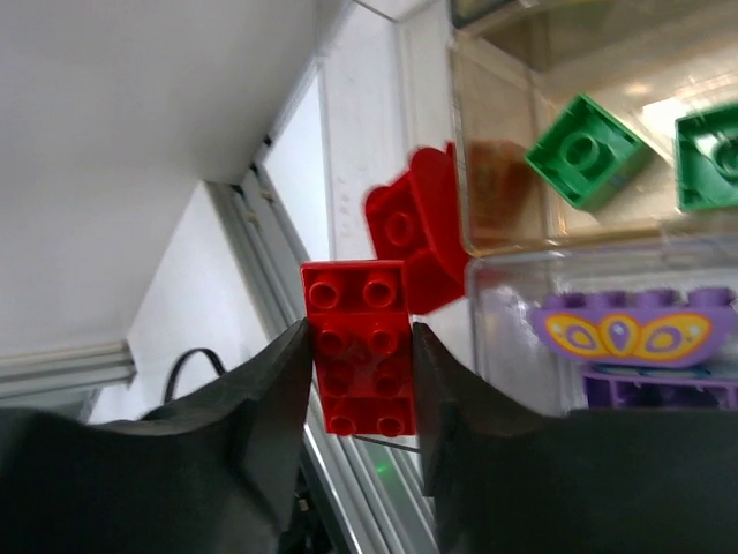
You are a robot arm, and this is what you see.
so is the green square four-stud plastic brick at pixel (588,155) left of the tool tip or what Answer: No
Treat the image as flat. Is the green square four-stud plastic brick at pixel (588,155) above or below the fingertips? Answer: In the image, the green square four-stud plastic brick at pixel (588,155) is above the fingertips.
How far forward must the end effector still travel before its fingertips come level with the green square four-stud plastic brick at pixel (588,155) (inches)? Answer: The green square four-stud plastic brick at pixel (588,155): 2.3 inches.
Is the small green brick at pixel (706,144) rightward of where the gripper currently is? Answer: Yes
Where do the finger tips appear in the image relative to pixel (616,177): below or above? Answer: In the image, the finger tips are below pixel (616,177).
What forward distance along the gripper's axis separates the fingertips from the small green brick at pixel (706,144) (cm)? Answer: It's 4.3 centimetres.
